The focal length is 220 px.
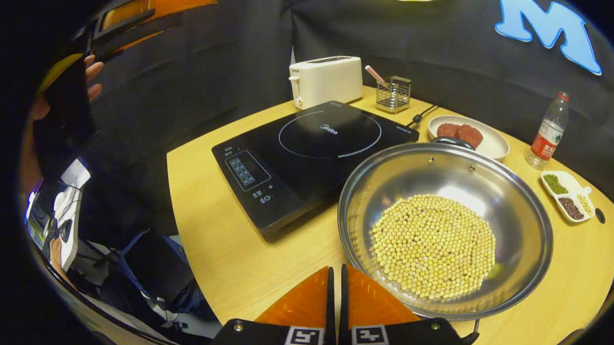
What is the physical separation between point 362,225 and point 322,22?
3.101 ft

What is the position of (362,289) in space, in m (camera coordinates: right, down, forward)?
(0.030, 0.078, 0.104)

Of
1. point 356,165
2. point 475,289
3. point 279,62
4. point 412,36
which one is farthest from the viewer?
point 279,62

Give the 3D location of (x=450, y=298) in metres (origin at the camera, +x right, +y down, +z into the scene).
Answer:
(0.152, 0.158, 0.154)

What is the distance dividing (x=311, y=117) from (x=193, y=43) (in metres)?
0.856

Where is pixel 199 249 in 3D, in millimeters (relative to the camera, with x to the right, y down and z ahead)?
(-168, 128, 275)

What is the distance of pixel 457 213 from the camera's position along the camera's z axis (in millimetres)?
244

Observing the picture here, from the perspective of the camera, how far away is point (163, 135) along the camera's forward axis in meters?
0.841

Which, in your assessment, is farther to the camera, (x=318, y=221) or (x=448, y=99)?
(x=448, y=99)

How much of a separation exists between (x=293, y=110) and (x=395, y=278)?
598 millimetres

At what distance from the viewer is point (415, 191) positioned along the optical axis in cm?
28.6

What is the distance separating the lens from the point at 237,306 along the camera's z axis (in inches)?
7.95

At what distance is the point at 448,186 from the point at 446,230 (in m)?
0.085

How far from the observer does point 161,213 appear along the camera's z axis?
99.3 cm

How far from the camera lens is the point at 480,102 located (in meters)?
0.458

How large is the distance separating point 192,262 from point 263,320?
24.5 cm

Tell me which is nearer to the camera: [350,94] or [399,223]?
[399,223]

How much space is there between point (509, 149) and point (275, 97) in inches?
44.59

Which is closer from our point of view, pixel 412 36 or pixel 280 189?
pixel 280 189

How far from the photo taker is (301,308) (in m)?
0.087

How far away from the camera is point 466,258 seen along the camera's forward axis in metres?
0.188

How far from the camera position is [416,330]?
2.13 inches

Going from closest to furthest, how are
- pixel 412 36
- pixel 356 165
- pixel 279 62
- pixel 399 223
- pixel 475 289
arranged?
pixel 475 289, pixel 399 223, pixel 356 165, pixel 412 36, pixel 279 62
